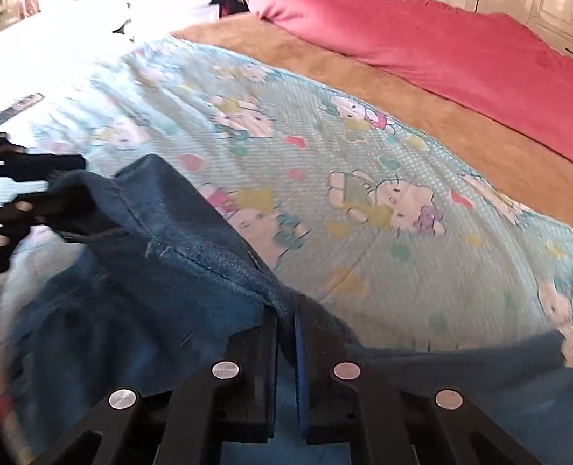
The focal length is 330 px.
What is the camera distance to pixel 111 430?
0.051 meters

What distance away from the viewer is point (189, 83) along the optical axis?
496 millimetres

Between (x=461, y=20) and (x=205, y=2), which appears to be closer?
(x=461, y=20)

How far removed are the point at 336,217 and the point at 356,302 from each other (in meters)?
0.093

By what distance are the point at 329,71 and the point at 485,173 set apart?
344 mm

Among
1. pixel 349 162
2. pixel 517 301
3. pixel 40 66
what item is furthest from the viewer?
pixel 40 66

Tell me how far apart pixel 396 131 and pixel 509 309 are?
286 millimetres

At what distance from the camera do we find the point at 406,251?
289 millimetres

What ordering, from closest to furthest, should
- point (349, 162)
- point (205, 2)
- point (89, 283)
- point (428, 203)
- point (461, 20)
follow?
point (89, 283) < point (428, 203) < point (349, 162) < point (461, 20) < point (205, 2)

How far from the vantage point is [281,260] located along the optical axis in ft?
0.917

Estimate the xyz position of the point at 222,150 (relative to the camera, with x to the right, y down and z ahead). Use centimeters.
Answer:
(-7.4, -9.5, 37.4)

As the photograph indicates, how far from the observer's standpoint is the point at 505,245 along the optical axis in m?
0.295

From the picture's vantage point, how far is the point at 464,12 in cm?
73.9

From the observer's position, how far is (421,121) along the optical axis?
0.460m

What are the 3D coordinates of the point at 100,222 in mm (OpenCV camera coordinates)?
(-102, -5, 162)

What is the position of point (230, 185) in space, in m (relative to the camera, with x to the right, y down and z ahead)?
(-0.058, -0.049, 0.339)

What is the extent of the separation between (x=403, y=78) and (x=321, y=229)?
460mm

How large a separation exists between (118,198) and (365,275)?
20.0cm

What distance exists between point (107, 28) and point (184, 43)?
0.867m

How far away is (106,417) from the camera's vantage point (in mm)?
55

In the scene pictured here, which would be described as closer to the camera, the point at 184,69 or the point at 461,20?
the point at 184,69

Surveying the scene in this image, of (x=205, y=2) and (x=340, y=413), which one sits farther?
(x=205, y=2)

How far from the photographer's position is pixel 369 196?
13.30 inches
